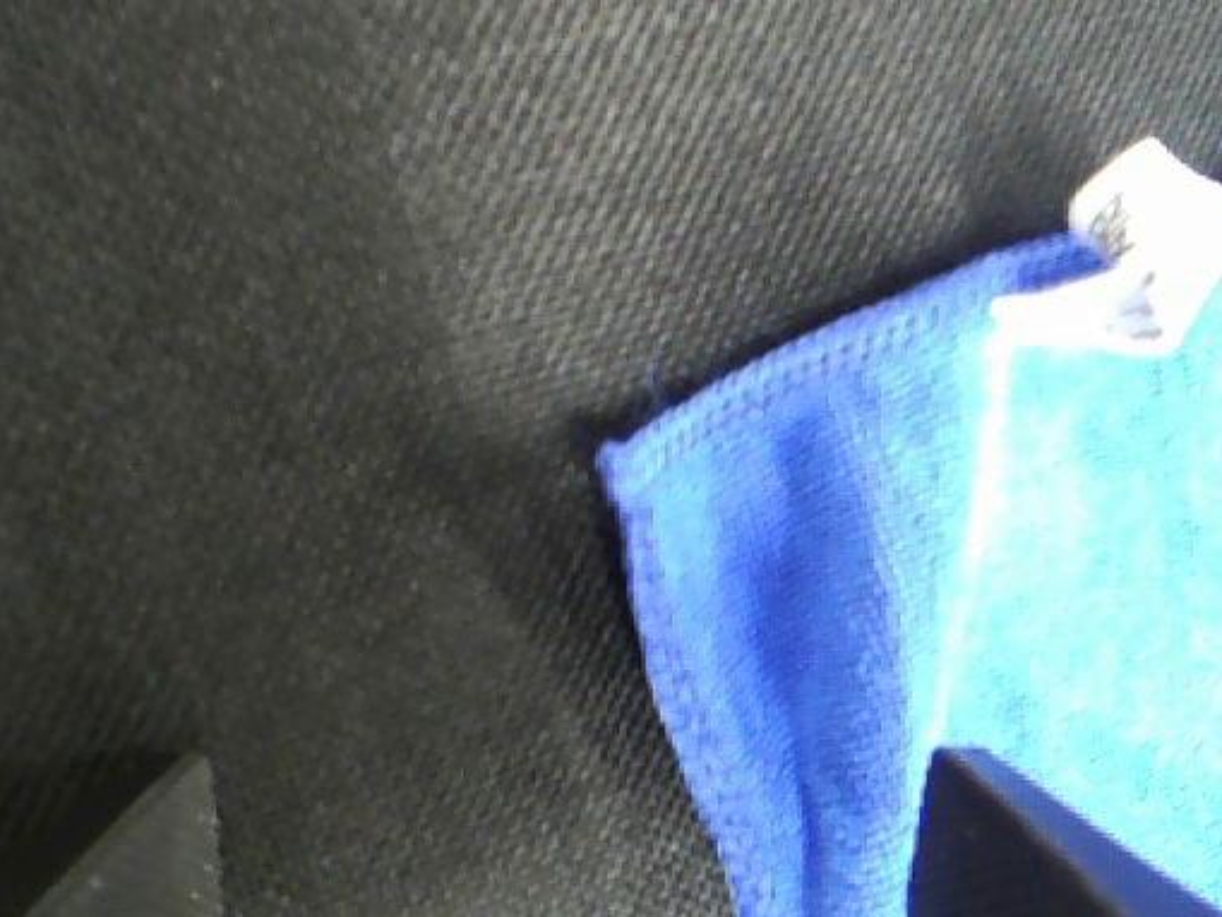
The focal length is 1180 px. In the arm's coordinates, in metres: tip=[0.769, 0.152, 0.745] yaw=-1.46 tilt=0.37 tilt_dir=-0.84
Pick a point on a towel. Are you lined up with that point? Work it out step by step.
Towel: at (1050, 625)
Going straight down, the gripper lands at: (521, 783)
Error right in the image ≈ 0.069 m
Error up in the image ≈ 0.014 m
Image right, in the arm's axes = (cos(yaw), sin(yaw)) = (cos(-1.46), sin(-1.46)) = (0.111, -0.994)
Image up, in the arm's axes = (-sin(yaw), cos(yaw)) = (0.994, 0.111)
Move = error right × image right + error up × image up = 0.069 × (0.111, -0.994) + 0.014 × (0.994, 0.111) = (0.022, -0.067) m
New position = tip + move = (0.769, 0.152) + (0.022, -0.067) = (0.791, 0.085) m
Length of the move = √(0.022² + (-0.067)²) = 0.071 m
Lined up (within 0.02 m)? 0.071 ≥ 0.02, so no
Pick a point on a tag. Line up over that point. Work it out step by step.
Tag: at (1139, 253)
Going straight down, the gripper lands at: (521, 783)
Error right in the image ≈ 0.059 m
Error up in the image ≈ 0.060 m
Image right, in the arm's axes = (cos(yaw), sin(yaw)) = (cos(-1.46), sin(-1.46)) = (0.111, -0.994)
Image up, in the arm's axes = (-sin(yaw), cos(yaw)) = (0.994, 0.111)
Move = error right × image right + error up × image up = 0.059 × (0.111, -0.994) + 0.060 × (0.994, 0.111) = (0.066, -0.052) m
New position = tip + move = (0.769, 0.152) + (0.066, -0.052) = (0.835, 0.100) m
Length of the move = √(0.066² + (-0.052)²) = 0.084 m
Already lined up (within 0.02 m)? 0.084 ≥ 0.02, so no
